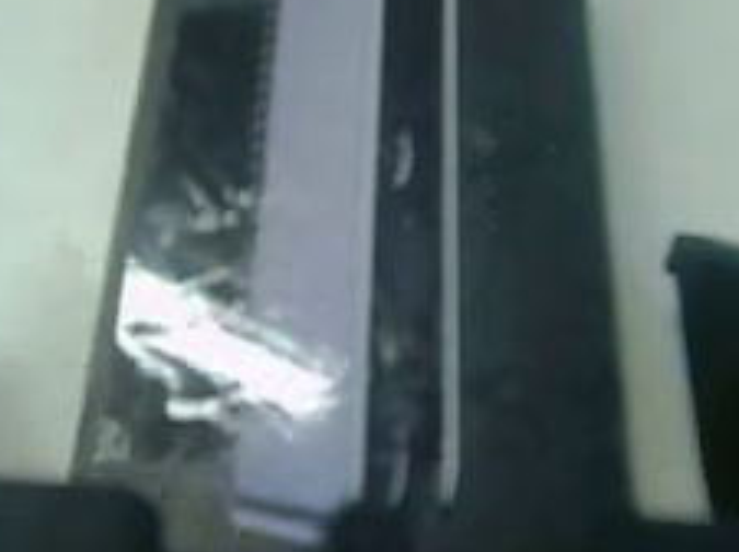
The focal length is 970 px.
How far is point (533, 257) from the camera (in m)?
0.100
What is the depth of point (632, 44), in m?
0.144
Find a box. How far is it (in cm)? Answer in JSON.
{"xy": [356, 313], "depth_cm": 9.8}
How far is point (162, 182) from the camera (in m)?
0.108
